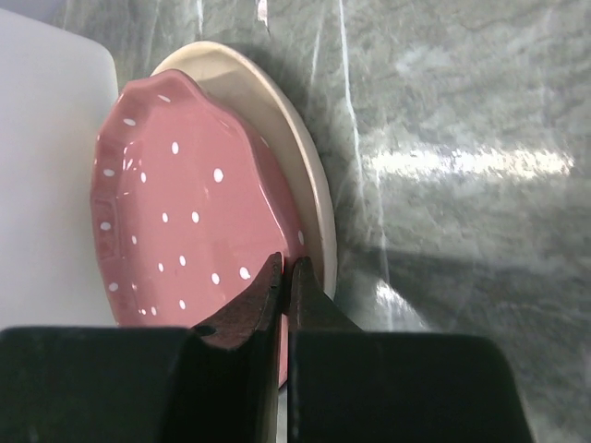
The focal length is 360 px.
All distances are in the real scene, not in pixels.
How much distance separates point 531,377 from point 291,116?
0.402 feet

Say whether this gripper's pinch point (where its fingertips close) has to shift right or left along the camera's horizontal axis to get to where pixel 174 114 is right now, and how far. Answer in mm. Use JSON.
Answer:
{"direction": "left", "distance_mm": 61}

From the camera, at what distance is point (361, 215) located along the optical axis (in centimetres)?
14.9

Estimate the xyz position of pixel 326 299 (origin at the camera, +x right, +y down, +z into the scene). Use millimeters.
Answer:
(6, 21, 96)

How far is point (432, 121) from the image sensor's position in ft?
0.40

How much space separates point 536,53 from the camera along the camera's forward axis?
99 mm

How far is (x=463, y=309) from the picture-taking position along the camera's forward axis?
0.408 ft

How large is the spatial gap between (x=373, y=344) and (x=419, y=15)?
12.3 centimetres

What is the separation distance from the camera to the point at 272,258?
0.450ft

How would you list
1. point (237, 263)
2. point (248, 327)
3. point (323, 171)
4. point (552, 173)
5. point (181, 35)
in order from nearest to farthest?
1. point (248, 327)
2. point (552, 173)
3. point (323, 171)
4. point (237, 263)
5. point (181, 35)

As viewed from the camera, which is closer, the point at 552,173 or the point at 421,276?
the point at 552,173

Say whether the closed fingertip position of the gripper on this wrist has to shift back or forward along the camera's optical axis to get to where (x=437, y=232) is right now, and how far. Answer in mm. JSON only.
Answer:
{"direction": "back", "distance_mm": 22}

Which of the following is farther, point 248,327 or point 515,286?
point 515,286

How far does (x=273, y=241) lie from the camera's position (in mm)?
156

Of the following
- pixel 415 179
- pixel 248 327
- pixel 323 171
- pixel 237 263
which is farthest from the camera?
pixel 237 263

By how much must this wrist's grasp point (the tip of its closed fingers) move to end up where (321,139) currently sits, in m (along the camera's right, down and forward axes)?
(0.014, -0.053, 0.009)

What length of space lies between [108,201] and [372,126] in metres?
0.19

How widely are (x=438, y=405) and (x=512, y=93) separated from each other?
0.342ft

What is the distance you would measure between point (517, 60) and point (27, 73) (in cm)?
29.0

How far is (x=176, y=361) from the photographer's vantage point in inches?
1.26

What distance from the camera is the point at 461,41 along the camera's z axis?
0.370 feet

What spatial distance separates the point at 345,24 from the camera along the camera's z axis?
5.57 inches

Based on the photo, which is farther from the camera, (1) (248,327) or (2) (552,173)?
(2) (552,173)

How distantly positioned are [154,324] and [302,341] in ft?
0.76

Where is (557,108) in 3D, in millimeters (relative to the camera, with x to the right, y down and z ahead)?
(69, -30, 98)

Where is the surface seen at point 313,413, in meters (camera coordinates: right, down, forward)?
(0.001, 0.016, 0.029)

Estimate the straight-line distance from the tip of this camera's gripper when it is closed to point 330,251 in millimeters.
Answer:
18
